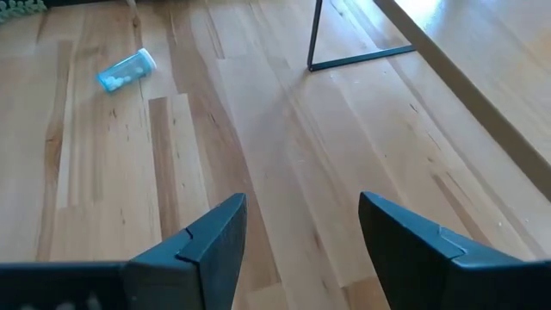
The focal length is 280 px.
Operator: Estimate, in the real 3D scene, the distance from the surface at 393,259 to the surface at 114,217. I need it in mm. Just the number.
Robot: 244
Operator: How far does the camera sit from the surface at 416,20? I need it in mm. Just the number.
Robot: 177
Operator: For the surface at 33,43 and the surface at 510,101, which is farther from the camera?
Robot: surface at 33,43
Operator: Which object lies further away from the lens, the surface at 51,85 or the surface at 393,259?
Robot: surface at 51,85
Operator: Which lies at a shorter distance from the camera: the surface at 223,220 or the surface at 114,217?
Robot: surface at 223,220
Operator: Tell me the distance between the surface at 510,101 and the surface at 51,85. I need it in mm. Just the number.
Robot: 428
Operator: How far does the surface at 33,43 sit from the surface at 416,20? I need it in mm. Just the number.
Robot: 447
